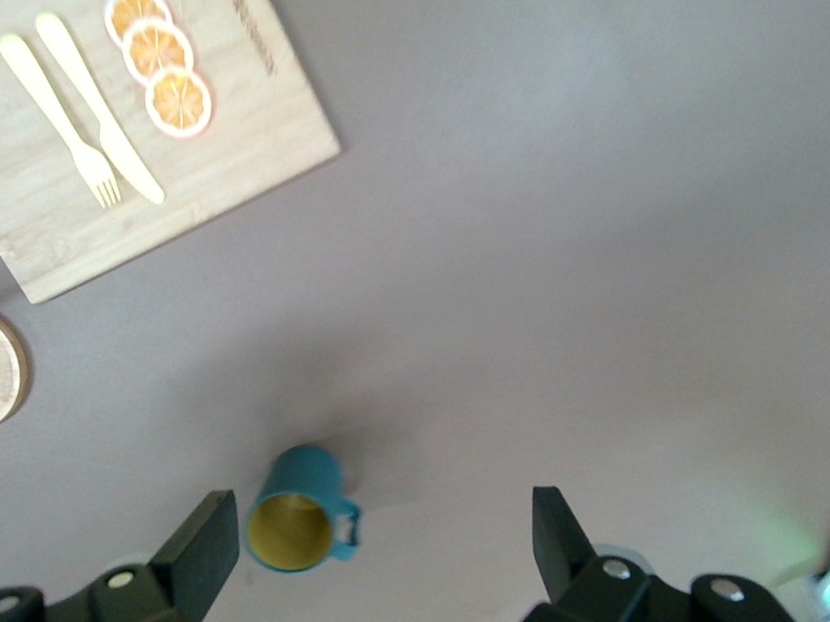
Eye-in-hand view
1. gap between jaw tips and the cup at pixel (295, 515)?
39.1 centimetres
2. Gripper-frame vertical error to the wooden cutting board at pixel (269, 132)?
Up: 19.0 centimetres
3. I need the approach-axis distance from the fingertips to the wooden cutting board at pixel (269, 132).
32.0 centimetres
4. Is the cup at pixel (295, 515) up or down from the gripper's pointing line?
Down
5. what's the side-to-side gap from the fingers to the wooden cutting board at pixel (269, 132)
Left: 12.3 centimetres
